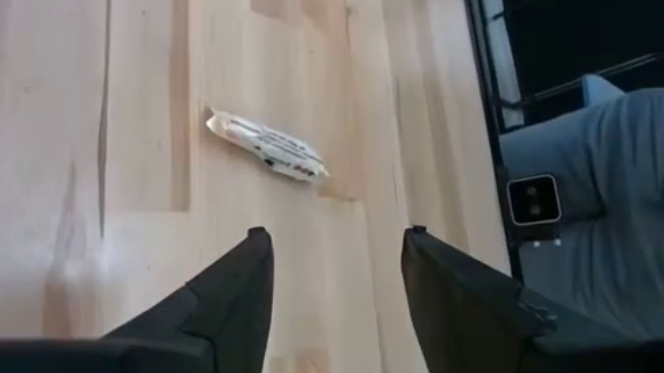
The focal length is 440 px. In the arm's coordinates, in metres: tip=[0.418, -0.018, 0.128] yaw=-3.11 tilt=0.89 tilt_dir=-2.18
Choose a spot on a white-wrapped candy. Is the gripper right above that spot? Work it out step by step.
White-wrapped candy: at (285, 152)
Going straight down, the gripper lands at: (156, 281)
Error right in the image ≈ 0.064 m
Error up in the image ≈ 0.076 m
Image right, in the arm's axes = (cos(yaw), sin(yaw)) = (cos(-3.11), sin(-3.11)) = (-1.000, -0.032)
Image up, in the arm's axes = (-sin(yaw), cos(yaw)) = (0.032, -1.000)
Move = error right × image right + error up × image up = 0.064 × (-1.000, -0.032) + 0.076 × (0.032, -1.000) = (-0.062, -0.078) m
Goal = tip + move = (0.418, -0.018) + (-0.062, -0.078) = (0.356, -0.096) m
Distance to move = √((-0.062)² + (-0.078)²) = 0.100 m
Lined up (within 0.02 m)? 0.100 ≥ 0.02, so no
